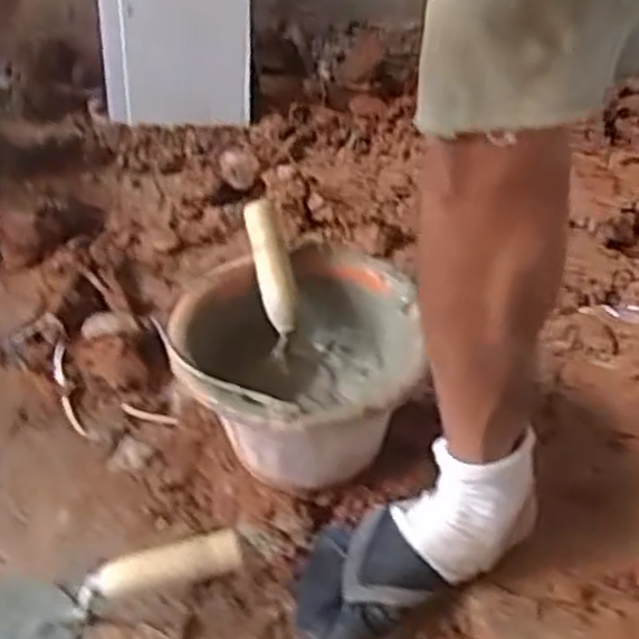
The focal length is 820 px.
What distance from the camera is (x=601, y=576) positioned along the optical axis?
2.558 feet

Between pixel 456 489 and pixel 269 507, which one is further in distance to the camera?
pixel 269 507

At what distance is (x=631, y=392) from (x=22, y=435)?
689 mm

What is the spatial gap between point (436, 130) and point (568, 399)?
1.806 feet

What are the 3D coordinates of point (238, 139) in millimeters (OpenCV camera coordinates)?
(-138, -306, 1396)

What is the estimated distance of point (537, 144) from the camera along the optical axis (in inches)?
21.04

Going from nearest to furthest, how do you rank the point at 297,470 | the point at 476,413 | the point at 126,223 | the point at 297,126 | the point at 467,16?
the point at 467,16 → the point at 476,413 → the point at 297,470 → the point at 126,223 → the point at 297,126

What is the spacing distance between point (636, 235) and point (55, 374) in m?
0.858

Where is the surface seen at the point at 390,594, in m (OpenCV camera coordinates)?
(0.059, 0.228, 0.671)

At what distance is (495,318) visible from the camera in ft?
1.927

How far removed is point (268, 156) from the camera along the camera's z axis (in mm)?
1321

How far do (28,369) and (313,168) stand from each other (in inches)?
23.59

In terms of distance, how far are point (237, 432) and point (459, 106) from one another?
1.283 ft

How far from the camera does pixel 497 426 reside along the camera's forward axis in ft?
2.179

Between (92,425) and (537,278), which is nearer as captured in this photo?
(537,278)

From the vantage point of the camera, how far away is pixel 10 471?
786 millimetres

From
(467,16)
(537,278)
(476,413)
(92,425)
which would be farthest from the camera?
(92,425)

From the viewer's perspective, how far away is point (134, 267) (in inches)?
42.14

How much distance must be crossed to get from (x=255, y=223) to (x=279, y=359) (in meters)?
0.139

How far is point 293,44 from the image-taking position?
156.8 cm

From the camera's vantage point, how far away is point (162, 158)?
1293 mm

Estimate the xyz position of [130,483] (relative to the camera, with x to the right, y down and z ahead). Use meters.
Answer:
(-0.185, 0.160, 0.788)

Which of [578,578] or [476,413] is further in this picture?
[578,578]
